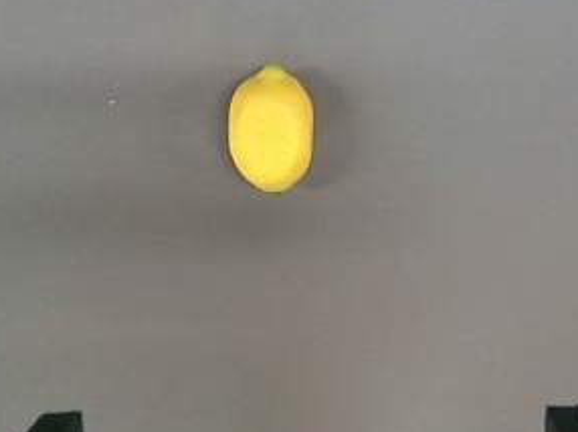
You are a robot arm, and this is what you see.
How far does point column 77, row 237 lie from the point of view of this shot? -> 64.4 cm.
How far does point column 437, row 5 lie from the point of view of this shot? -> 55.2 cm.
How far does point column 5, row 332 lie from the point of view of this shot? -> 67.9 cm.
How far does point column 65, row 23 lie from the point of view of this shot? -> 59.0 cm.
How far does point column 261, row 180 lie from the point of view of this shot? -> 55.9 cm.
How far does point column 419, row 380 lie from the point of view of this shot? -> 64.9 cm.
